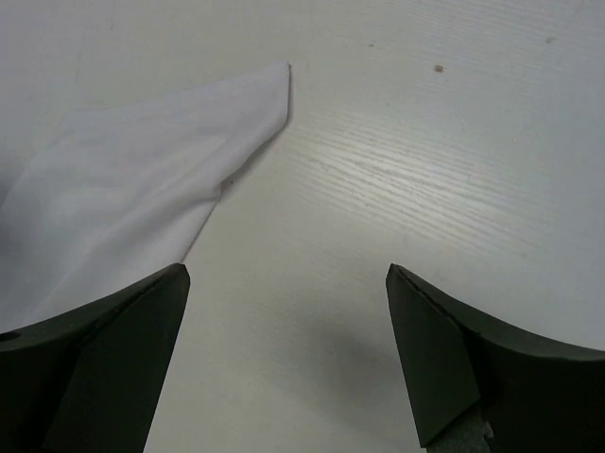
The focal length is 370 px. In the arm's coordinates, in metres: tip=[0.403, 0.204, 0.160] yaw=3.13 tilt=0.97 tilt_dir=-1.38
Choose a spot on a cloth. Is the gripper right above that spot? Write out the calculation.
Cloth: at (112, 205)
Spot straight below the gripper: (347, 262)
Offset right in the picture ~ -0.226 m
Offset up in the picture ~ 0.052 m
Picture right, in the arm's axes = (cos(yaw), sin(yaw)) = (cos(3.13), sin(3.13)) = (-1.000, 0.012)
Picture up, in the arm's axes = (-sin(yaw), cos(yaw)) = (-0.012, -1.000)
Move = offset right * picture right + offset up * picture up = -0.226 * (-1.000, 0.012) + 0.052 * (-0.012, -1.000) = (0.225, -0.055) m
Goal = tip + move = (0.403, 0.204) + (0.225, -0.055) = (0.628, 0.149) m
Distance to move = sqrt(0.225**2 + (-0.055)**2) = 0.232 m
Lined up (within 0.02 m)? 0.232 >= 0.02, so no
